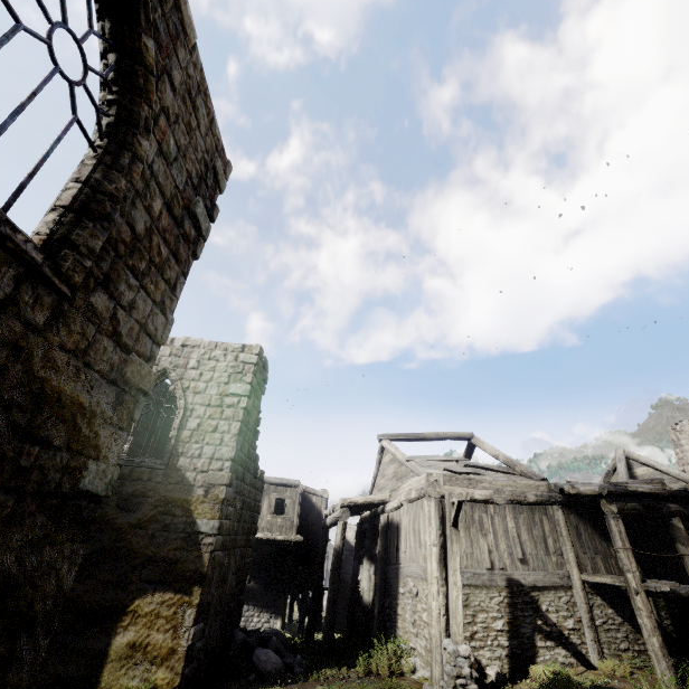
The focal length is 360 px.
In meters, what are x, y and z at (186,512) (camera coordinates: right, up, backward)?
(-4.63, -4.93, -10.56)

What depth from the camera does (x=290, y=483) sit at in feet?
72.1

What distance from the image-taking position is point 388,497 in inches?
647

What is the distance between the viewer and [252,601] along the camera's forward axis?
20.6 m

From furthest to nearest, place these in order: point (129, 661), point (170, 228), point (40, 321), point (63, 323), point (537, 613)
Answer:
point (537, 613)
point (129, 661)
point (170, 228)
point (63, 323)
point (40, 321)

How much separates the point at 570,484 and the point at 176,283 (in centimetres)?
1414

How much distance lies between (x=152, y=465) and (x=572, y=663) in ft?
45.7

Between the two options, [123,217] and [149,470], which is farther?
[149,470]

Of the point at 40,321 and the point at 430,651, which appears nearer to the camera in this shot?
the point at 40,321

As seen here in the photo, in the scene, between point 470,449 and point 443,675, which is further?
point 470,449

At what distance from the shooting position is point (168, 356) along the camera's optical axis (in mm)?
12852

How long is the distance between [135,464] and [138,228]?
926 cm

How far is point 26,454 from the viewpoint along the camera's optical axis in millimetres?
3175

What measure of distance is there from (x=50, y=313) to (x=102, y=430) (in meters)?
1.55

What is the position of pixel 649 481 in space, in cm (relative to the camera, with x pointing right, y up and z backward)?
(1213, -545, -1416)

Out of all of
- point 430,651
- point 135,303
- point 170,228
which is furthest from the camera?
point 430,651

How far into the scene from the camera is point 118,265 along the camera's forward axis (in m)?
4.11

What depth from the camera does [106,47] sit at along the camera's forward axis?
4.05 m

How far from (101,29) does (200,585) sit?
11.6 m

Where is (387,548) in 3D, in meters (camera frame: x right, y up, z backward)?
(1.85, -8.76, -15.41)

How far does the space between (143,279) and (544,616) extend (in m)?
14.4

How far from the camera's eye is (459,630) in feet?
30.3

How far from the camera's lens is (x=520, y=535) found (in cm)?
1238
